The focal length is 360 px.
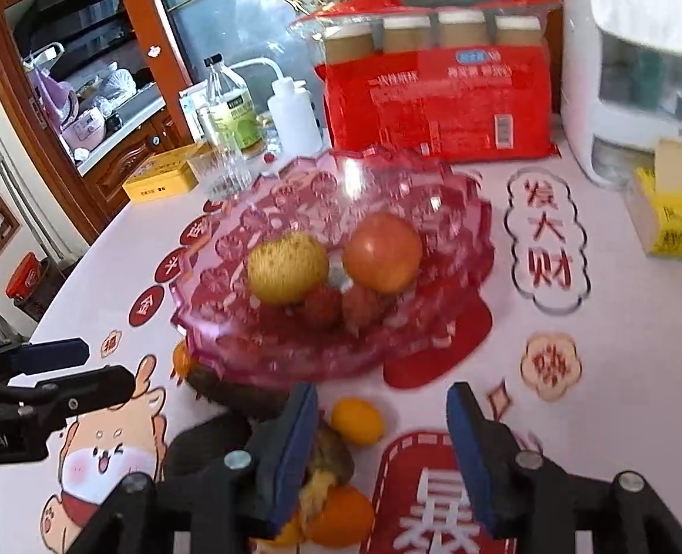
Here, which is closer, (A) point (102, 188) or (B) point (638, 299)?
(B) point (638, 299)

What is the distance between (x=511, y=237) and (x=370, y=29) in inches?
11.03

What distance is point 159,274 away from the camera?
437mm

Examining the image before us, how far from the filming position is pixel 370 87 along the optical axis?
0.366m

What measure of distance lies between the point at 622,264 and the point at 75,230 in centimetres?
161.4

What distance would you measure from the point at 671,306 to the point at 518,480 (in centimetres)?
29.8

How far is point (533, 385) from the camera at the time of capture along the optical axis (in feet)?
0.733

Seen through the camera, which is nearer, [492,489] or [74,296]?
[492,489]

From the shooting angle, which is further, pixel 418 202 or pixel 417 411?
pixel 418 202

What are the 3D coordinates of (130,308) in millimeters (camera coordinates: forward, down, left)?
(408, 36, 276)

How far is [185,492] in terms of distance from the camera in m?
0.068

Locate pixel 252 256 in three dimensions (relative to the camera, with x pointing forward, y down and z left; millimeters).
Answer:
(304, -18, 76)

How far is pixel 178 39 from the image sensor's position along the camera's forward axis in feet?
1.783

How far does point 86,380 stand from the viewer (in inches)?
5.12

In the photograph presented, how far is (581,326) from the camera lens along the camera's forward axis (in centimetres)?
24.0

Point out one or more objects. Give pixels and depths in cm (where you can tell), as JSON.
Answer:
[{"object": "yellow pear", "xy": [288, 267], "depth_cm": 29.1}, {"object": "pink glass bowl", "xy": [439, 222]}, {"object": "red apple", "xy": [382, 252], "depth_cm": 27.7}, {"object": "white appliance", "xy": [668, 64]}]

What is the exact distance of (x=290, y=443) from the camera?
0.083m

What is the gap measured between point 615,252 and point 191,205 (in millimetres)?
582
